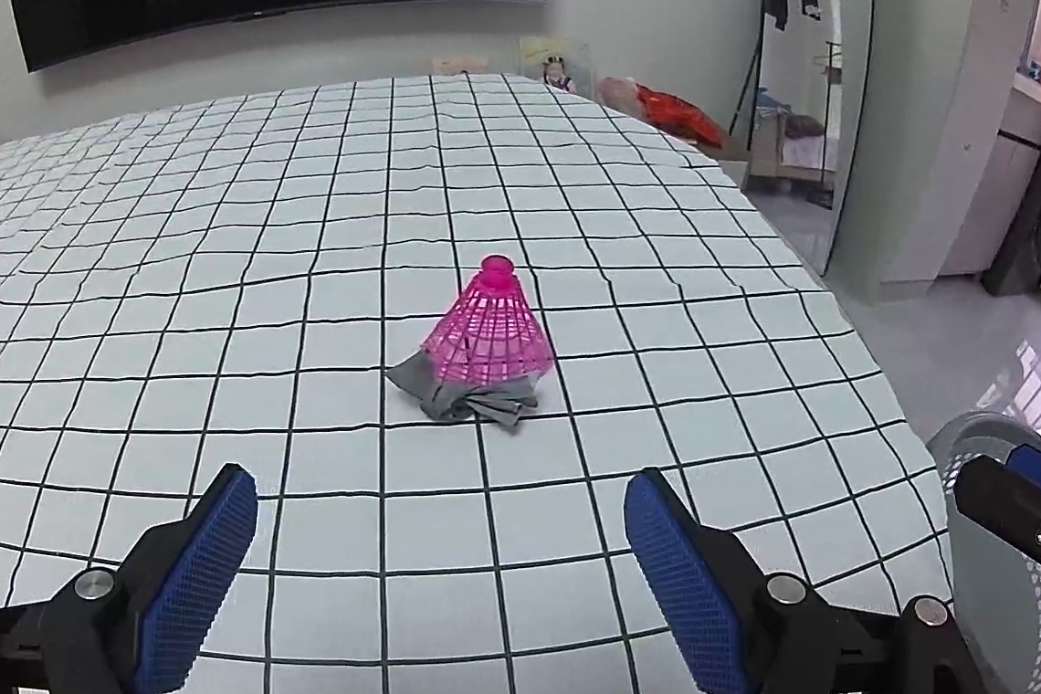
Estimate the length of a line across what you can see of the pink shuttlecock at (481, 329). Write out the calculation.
True size ~ 5.5 cm
Edge pixels: (429, 353), (529, 308)
Apparent size = sqrt((529 - 429)**2 + (353 - 308)**2) = 110 px
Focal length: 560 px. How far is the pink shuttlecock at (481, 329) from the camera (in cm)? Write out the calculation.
Distance from the camera = focal length * true size / apparent size = 560 * 5.5 / 110 = 28.0 cm
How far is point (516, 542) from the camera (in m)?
0.22
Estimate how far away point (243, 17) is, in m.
1.17
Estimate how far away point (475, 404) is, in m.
0.27
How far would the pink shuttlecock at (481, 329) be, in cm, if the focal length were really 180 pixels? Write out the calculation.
Distance from the camera = focal length * true size / apparent size = 180 * 5.5 / 110 = 9.0 cm
